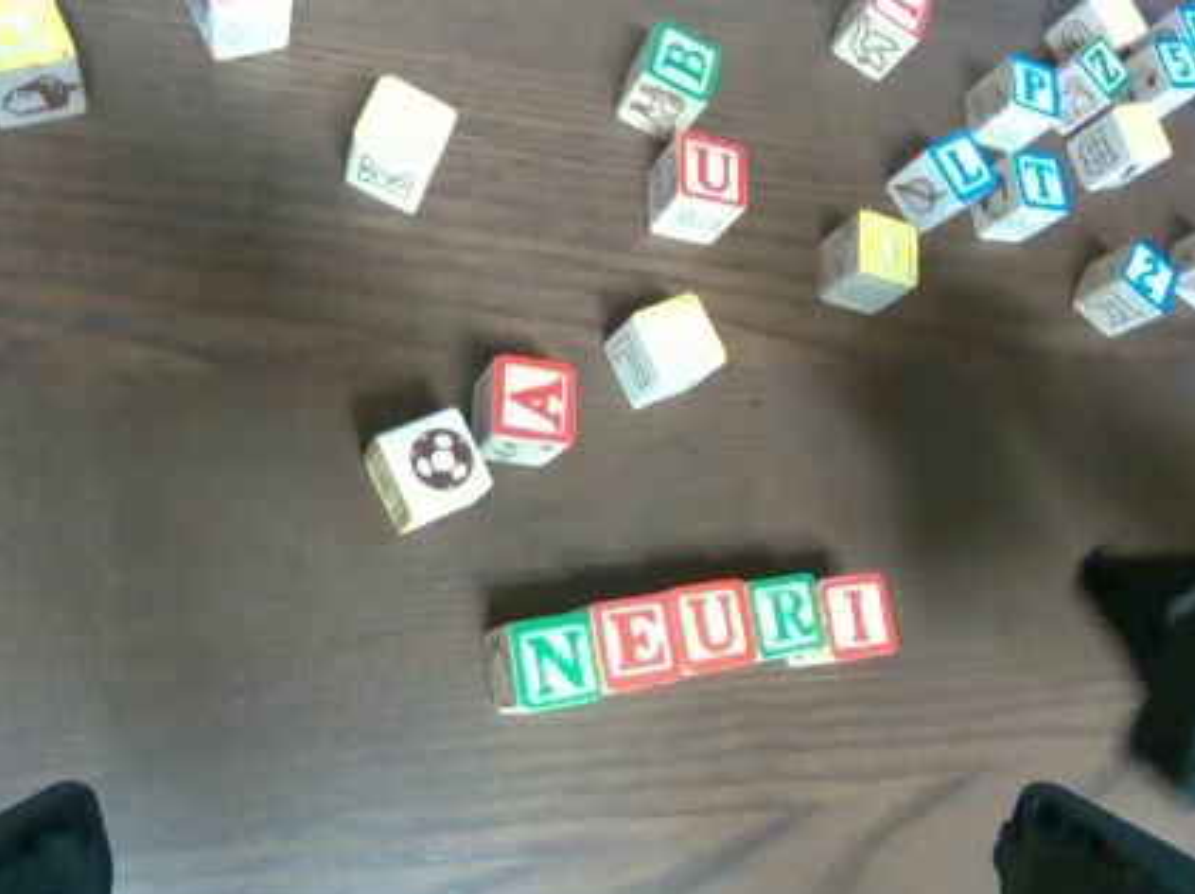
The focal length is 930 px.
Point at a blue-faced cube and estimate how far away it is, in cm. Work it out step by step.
Position in the image: (1128, 282)
Edges: (1110, 257), (1143, 323)
Size in the image = √((1143 − 1110)² + (323 − 257)²) = 74 px
Actual size ≈ 3.6 cm
Depth = focal length × actual size / size in the image = 930 × 3.6 / 74 = 45.2 cm
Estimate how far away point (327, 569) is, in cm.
31.4
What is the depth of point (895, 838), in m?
0.363
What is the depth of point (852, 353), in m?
0.409
